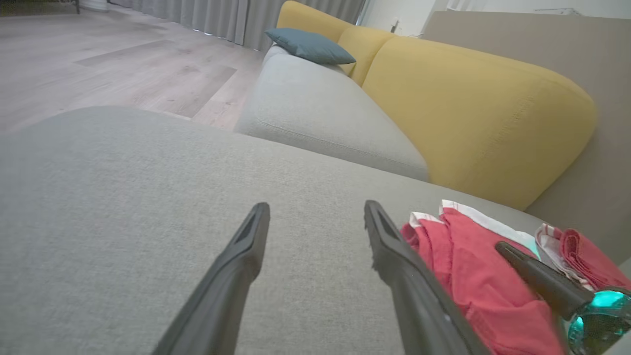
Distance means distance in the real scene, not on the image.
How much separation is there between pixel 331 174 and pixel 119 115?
12.90 inches

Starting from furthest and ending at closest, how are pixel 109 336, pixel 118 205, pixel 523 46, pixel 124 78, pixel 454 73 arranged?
1. pixel 124 78
2. pixel 523 46
3. pixel 454 73
4. pixel 118 205
5. pixel 109 336

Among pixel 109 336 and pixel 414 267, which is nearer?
pixel 414 267

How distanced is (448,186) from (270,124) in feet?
1.75

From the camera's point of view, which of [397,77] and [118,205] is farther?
[397,77]

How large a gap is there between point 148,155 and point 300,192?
18.6cm

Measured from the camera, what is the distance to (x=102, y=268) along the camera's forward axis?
165 mm

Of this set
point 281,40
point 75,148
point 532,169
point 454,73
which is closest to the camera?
point 75,148

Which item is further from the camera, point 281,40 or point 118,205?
point 281,40

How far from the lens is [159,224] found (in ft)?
0.68

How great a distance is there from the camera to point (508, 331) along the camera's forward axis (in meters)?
0.18

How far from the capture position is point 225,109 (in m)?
1.36

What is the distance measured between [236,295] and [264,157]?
302mm

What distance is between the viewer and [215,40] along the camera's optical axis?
294.9 centimetres

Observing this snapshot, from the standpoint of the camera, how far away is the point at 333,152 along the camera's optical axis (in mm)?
611

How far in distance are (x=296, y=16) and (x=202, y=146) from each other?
8.812ft

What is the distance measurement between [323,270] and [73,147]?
30.3cm

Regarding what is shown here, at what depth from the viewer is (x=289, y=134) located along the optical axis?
582mm

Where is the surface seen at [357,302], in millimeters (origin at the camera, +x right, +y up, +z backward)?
(37, -99, -208)

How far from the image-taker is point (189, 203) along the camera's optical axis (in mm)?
237

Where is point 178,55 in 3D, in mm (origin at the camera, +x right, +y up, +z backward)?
(-1106, 1076, -1909)

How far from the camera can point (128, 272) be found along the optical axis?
0.554ft

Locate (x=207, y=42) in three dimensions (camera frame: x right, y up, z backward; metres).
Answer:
(-1.205, 1.624, -2.637)
